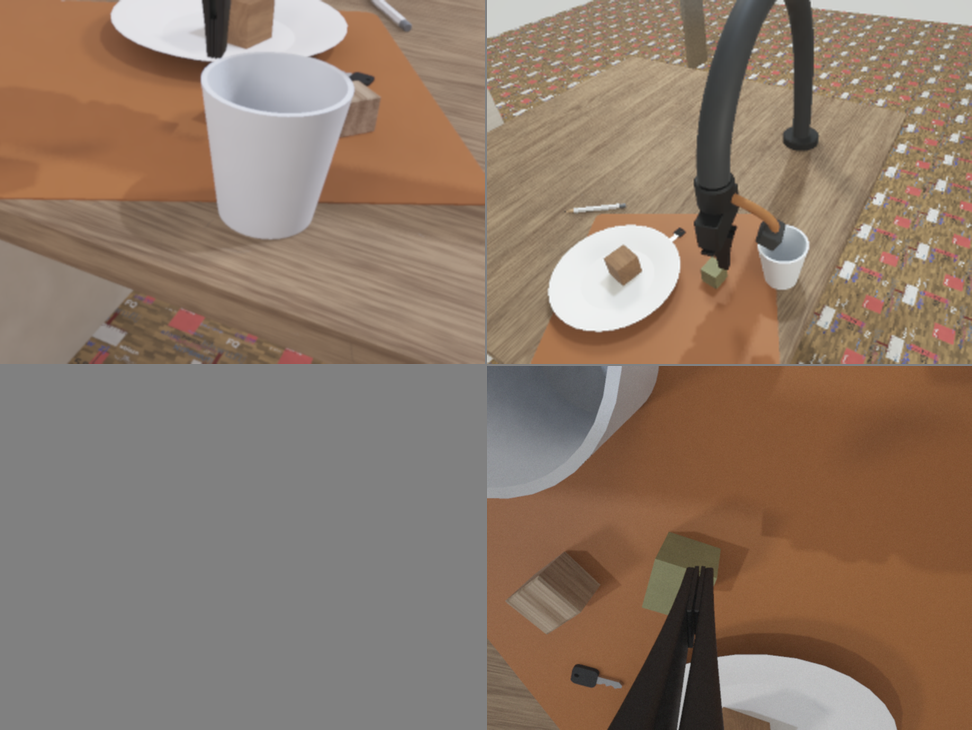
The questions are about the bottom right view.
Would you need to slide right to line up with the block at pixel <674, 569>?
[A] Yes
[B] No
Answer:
[B] No
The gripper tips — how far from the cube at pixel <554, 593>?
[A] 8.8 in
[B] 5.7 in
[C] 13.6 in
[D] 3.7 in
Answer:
[D] 3.7 in
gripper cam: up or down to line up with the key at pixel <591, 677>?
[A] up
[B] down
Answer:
[B] down
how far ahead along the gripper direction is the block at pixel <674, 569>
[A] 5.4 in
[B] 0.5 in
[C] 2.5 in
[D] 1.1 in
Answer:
[D] 1.1 in
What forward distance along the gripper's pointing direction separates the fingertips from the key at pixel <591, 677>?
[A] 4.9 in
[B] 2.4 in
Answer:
[B] 2.4 in
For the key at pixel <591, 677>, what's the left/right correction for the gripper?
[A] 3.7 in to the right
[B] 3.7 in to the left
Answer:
[B] 3.7 in to the left
